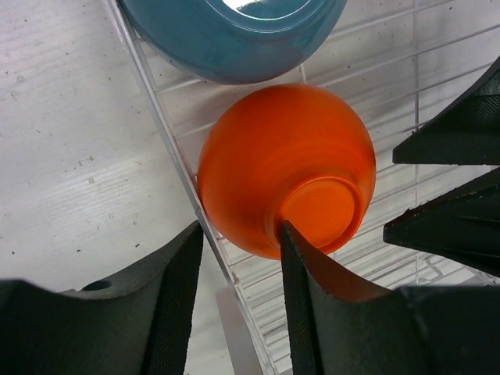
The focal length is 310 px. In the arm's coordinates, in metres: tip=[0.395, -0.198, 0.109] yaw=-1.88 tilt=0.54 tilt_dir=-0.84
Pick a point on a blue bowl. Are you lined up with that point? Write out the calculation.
Blue bowl: pixel (231, 42)
Where the gripper would land: (229, 223)
Offset right in the image ≈ 0.000 m
Offset up in the image ≈ 0.087 m
Image right, in the arm's axes = (cos(yaw), sin(yaw)) = (cos(-1.88), sin(-1.88)) = (-0.304, -0.953)
Image up, in the arm's axes = (-sin(yaw), cos(yaw)) = (0.953, -0.304)
Move = offset right * image right + offset up * image up = 0.000 * (-0.304, -0.953) + 0.087 * (0.953, -0.304) = (0.083, -0.026) m
New position = tip + move = (0.395, -0.198) + (0.083, -0.026) = (0.478, -0.224) m
Distance to move = sqrt(0.083^2 + (-0.026)^2) = 0.087 m
Lined up (within 0.02 m)? 0.087 >= 0.02, so no
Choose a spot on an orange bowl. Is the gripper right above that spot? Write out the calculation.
Orange bowl: pixel (289, 155)
Where the gripper would land: (229, 223)
Offset right in the image ≈ 0.026 m
Offset up in the image ≈ 0.039 m
Image right, in the arm's axes = (cos(yaw), sin(yaw)) = (cos(-1.88), sin(-1.88)) = (-0.304, -0.953)
Image up, in the arm's axes = (-sin(yaw), cos(yaw)) = (0.953, -0.304)
Move = offset right * image right + offset up * image up = 0.026 * (-0.304, -0.953) + 0.039 * (0.953, -0.304) = (0.029, -0.037) m
New position = tip + move = (0.395, -0.198) + (0.029, -0.037) = (0.424, -0.235) m
Distance to move = sqrt(0.029^2 + (-0.037)^2) = 0.047 m
Lined up (within 0.02 m)? 0.047 >= 0.02, so no
